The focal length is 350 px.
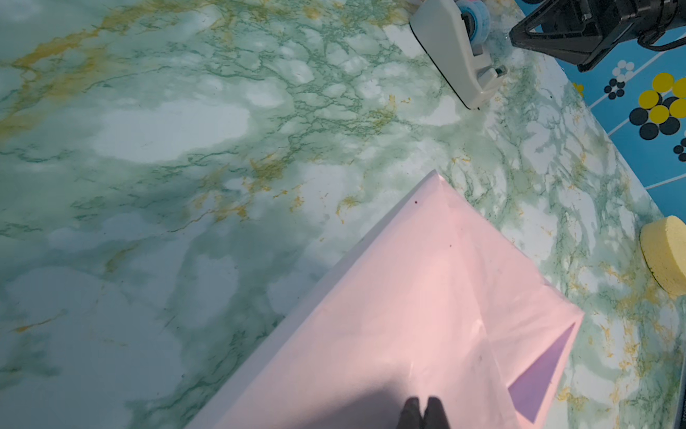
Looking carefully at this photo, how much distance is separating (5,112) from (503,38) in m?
0.497

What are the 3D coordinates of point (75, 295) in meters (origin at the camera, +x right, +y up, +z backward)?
(-0.120, -0.035, -0.195)

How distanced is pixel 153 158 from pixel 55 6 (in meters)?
0.102

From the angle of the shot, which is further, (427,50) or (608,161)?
(608,161)

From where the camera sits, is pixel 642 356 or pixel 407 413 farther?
pixel 642 356

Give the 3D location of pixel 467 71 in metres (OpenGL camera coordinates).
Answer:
(0.132, 0.140, -0.349)

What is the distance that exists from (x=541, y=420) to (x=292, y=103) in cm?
25.1

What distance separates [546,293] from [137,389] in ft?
0.617

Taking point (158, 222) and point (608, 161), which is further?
point (608, 161)

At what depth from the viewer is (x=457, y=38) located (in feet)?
1.125

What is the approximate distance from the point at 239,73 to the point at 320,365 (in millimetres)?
236

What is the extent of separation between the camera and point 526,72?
1.482ft

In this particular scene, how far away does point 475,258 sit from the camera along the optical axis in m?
0.121

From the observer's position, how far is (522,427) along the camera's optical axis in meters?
0.099

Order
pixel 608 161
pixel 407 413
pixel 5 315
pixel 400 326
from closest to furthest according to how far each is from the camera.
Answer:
pixel 407 413
pixel 400 326
pixel 5 315
pixel 608 161

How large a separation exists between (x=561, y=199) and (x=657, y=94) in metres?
0.298

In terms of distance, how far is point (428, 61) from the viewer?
37.0 centimetres

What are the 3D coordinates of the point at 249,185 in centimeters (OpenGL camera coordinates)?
(-5.7, 1.8, -24.5)

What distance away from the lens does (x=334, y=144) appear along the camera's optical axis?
283 millimetres

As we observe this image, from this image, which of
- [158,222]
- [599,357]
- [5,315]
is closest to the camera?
[5,315]

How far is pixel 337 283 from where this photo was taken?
10.2 cm

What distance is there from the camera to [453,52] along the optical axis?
1.153 ft

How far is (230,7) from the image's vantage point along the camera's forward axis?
0.972ft
